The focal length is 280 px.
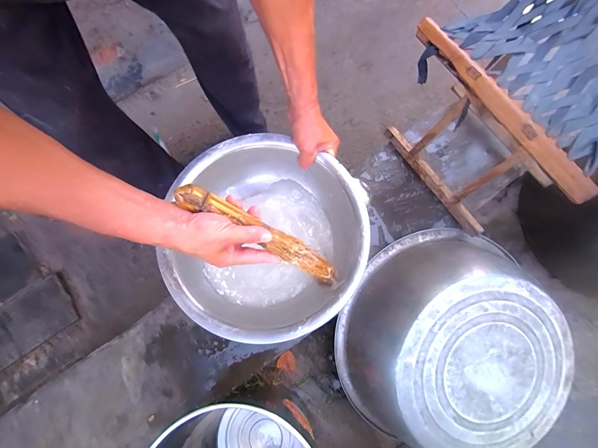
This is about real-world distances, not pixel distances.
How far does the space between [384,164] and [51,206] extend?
0.634 metres

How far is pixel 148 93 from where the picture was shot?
1.072 m

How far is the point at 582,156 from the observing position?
13.85 inches

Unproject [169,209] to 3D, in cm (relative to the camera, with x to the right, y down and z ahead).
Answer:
(-13.8, -1.5, 29.6)

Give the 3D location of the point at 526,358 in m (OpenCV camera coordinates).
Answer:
(0.424, 0.252, 0.521)

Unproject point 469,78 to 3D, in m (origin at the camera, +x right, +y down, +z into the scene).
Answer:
(0.231, -0.197, 0.378)

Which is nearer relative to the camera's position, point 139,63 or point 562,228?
point 562,228

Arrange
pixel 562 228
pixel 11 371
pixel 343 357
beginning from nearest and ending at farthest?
pixel 343 357
pixel 562 228
pixel 11 371

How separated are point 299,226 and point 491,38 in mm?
405

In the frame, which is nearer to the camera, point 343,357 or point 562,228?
point 343,357

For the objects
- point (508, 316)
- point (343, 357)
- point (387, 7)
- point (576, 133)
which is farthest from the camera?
point (387, 7)

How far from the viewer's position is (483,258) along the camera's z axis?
21.78 inches

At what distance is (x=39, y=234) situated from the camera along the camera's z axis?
3.216ft

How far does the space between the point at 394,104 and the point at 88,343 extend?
1347mm

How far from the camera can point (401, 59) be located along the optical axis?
1.076m

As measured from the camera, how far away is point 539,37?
0.399 m

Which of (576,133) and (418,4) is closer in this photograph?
(576,133)

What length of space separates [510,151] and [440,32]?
0.426 meters

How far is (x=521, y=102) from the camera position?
364 mm

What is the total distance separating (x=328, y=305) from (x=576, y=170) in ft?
1.169

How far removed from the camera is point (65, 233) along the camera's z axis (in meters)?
0.982

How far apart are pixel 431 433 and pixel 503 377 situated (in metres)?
0.169

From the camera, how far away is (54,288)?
930 mm
